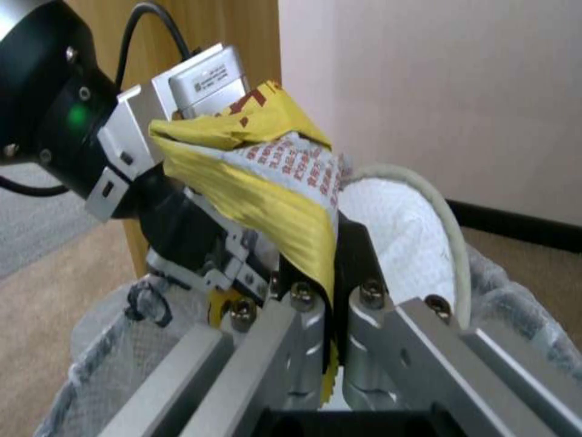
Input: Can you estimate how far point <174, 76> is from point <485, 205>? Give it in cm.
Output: Around 81.6 centimeters.
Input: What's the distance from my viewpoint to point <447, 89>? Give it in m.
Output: Around 0.701 meters.
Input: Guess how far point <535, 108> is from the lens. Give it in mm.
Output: Looks like 633 millimeters.
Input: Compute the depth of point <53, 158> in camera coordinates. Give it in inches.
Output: I'd say 5.3 inches.
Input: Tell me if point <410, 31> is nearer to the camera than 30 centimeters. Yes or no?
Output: no
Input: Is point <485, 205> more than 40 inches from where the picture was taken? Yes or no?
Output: no
